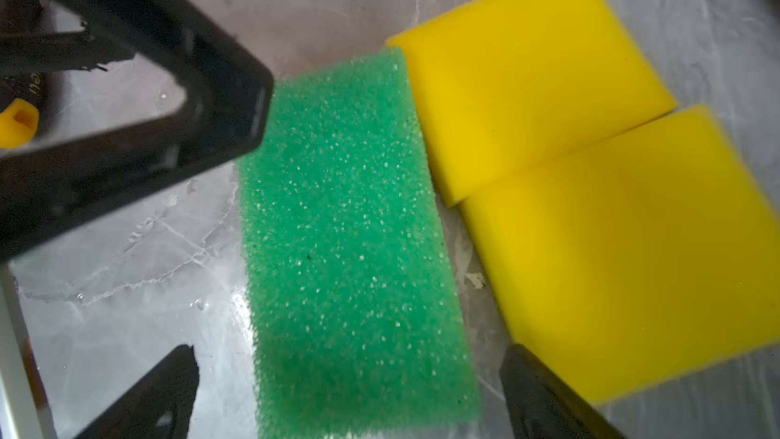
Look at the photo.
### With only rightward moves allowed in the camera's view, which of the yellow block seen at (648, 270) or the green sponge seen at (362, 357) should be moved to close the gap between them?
the green sponge

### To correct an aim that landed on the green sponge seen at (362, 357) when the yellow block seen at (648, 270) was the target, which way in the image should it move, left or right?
right

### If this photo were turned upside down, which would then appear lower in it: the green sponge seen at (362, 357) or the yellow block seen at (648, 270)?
the yellow block

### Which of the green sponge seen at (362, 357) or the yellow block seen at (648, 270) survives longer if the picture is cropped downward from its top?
the green sponge

